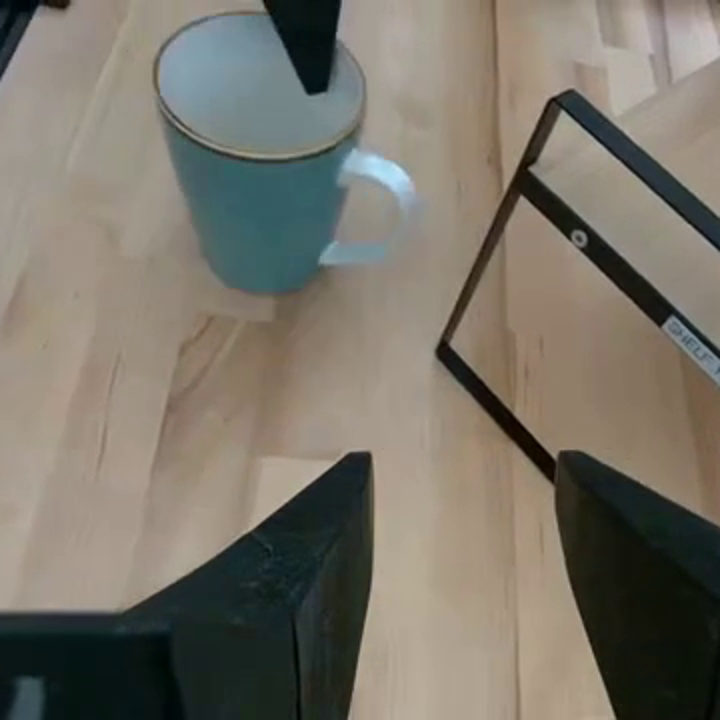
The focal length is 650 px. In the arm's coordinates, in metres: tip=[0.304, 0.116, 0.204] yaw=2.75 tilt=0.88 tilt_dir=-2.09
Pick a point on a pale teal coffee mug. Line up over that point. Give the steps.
Pale teal coffee mug: pixel (257, 163)
Spot straight below the gripper: (359, 635)
Gap right in the picture ≈ -0.062 m
Gap up in the picture ≈ 0.170 m
Picture right, in the arm's axes = (cos(yaw), sin(yaw)) = (cos(2.75), sin(2.75)) = (-0.924, 0.382)
Picture up, in the arm's axes = (-sin(yaw), cos(yaw)) = (-0.382, -0.924)
Move = gap right · picture right + gap up · picture up = -0.062 · (-0.924, 0.382) + 0.170 · (-0.382, -0.924) = (-0.008, -0.181) m
New position = tip + move = (0.304, 0.116) + (-0.008, -0.181) = (0.296, -0.065) m
Length of the move = √((-0.008)² + (-0.181)²) = 0.181 m
Lined up to begin with (within 0.02 m)? 0.181 ≥ 0.02, so no
